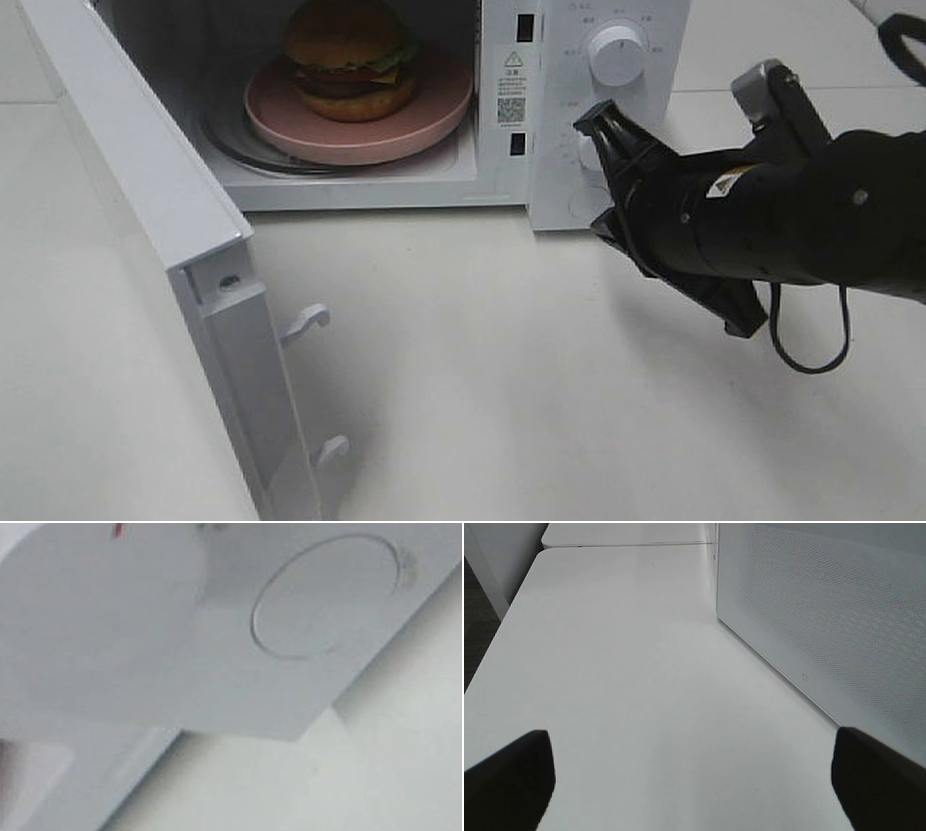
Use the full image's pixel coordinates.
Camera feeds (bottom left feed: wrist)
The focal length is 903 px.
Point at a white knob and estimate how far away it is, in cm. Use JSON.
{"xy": [82, 545], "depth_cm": 13.0}
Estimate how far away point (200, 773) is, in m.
0.276
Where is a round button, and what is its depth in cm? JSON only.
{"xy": [323, 598], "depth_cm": 18.1}
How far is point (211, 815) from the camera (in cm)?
27.0
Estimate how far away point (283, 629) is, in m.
0.184
